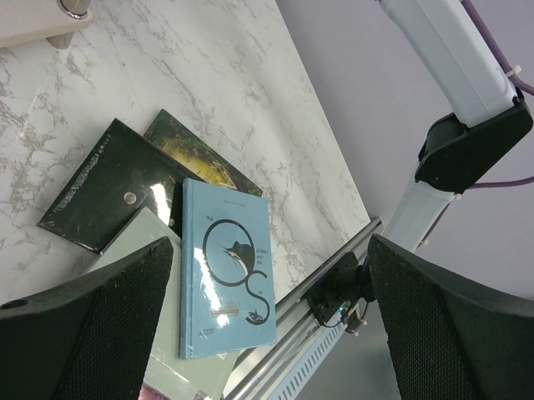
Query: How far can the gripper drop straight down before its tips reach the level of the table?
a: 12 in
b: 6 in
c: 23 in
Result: a
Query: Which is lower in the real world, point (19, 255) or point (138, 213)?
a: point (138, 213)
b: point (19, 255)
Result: b
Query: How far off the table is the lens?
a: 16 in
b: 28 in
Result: a
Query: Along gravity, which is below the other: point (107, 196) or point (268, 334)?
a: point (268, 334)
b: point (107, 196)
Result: b
